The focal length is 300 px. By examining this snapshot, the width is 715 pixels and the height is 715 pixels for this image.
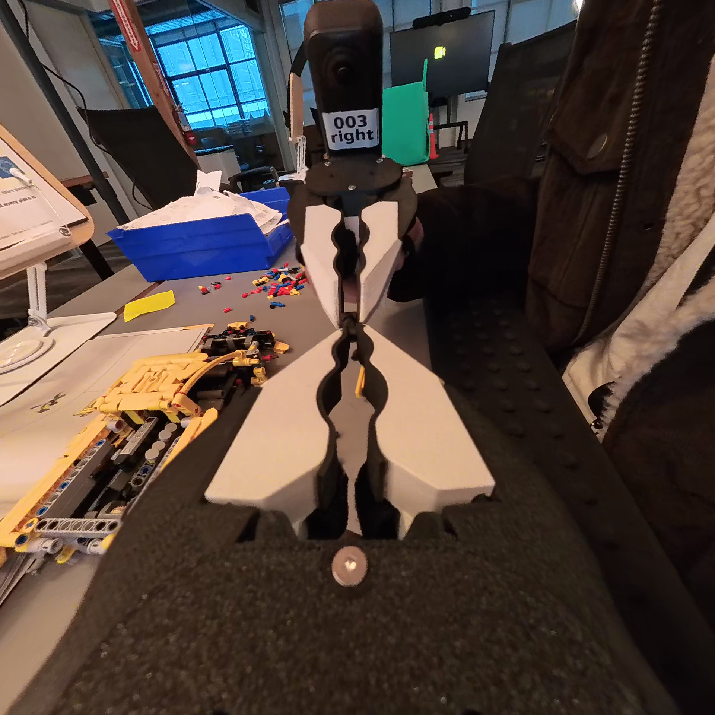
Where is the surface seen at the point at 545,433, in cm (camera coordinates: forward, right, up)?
(20.0, 12.5, -5.1)

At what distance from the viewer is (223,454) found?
73 mm

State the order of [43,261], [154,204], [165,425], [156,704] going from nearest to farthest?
1. [156,704]
2. [165,425]
3. [43,261]
4. [154,204]

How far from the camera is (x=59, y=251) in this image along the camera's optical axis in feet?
1.327

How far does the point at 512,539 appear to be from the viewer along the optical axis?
0.057 meters

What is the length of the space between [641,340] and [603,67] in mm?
195

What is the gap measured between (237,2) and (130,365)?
730.6 cm

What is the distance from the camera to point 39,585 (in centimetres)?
19.1

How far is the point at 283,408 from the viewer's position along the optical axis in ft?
0.284

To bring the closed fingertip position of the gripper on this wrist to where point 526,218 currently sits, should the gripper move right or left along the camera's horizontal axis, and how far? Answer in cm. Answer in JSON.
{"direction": "right", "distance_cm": 17.7}

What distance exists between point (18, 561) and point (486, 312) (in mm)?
418

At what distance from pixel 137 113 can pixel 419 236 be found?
160.5cm

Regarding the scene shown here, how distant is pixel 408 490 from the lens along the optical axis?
68 millimetres

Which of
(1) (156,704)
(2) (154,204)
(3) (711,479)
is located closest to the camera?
(1) (156,704)

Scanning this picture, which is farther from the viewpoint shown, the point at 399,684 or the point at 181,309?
the point at 181,309

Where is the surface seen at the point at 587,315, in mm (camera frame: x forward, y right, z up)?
(248, 189, 35)

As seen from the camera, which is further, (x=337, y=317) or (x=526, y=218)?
(x=526, y=218)

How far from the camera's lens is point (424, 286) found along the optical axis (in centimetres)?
35.1

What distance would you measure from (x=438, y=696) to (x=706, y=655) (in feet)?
0.545

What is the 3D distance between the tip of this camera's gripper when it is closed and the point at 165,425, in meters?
0.186

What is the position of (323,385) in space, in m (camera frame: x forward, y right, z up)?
(0.095, -0.011, -0.009)

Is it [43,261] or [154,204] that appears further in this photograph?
[154,204]

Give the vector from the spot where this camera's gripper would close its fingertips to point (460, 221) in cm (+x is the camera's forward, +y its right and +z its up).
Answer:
(16.3, 10.9, 12.9)

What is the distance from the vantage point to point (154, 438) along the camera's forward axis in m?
0.229

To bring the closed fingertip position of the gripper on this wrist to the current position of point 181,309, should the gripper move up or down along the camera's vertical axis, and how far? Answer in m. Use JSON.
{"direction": "up", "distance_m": 0.063}

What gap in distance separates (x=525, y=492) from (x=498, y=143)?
54.26 inches

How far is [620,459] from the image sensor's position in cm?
18.8
